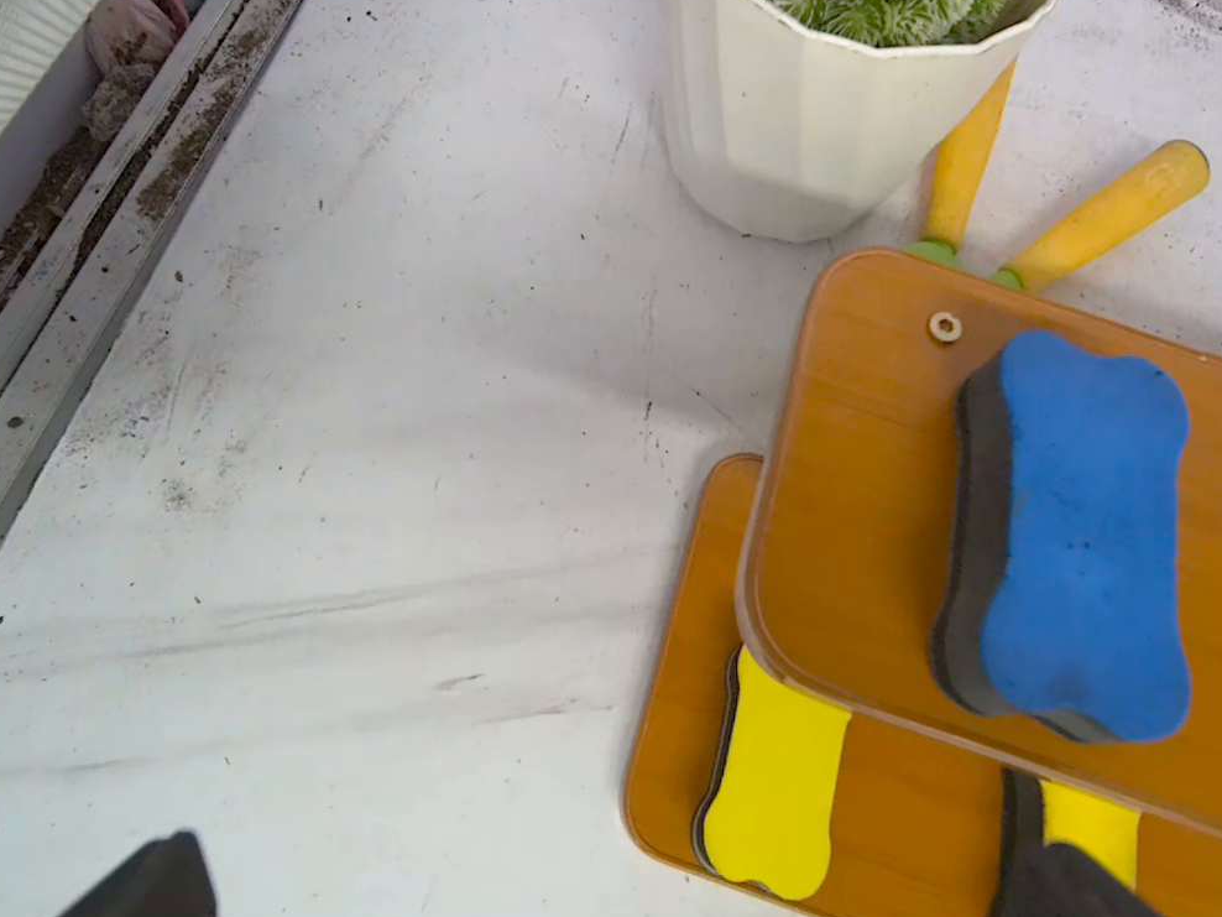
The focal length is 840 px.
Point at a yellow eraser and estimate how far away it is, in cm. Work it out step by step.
Location: (783, 729)
Opposite edges: (721, 765), (834, 790)
Apparent size = √((834 - 721)² + (790 - 765)²) = 116 px
Real size ≈ 3.6 cm
Distance from the camera = focal length · real size / apparent size = 840 · 3.6 / 116 = 26.1 cm
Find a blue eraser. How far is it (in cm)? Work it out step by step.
Location: (1055, 641)
Opposite edges: (1060, 730), (1069, 343)
Apparent size = √((1069 - 1060)² + (730 - 343)²) = 387 px
Real size ≈ 6.9 cm
Distance from the camera = focal length · real size / apparent size = 840 · 6.9 / 387 = 15.0 cm
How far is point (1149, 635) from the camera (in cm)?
14.6
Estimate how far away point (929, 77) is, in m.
0.256
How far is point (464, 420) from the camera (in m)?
0.323
